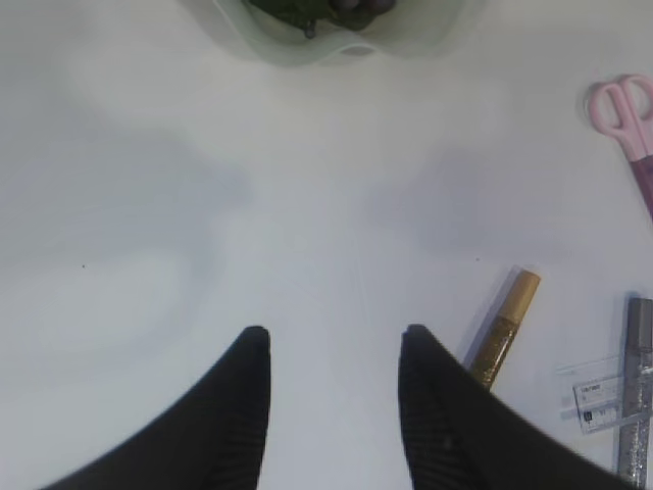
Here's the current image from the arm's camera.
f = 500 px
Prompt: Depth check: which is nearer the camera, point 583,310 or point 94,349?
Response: Point 94,349.

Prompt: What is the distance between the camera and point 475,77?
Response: 0.317 m.

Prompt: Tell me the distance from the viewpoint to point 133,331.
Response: 0.268 m.

